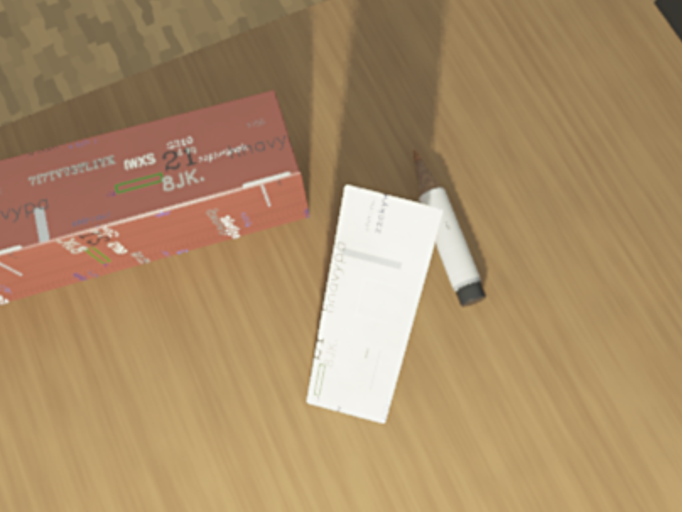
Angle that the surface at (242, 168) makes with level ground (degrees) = 0°
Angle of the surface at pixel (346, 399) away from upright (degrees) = 42°
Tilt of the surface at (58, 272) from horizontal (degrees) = 90°
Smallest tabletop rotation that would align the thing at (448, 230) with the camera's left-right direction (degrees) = 72°
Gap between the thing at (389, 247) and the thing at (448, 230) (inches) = 0.6in
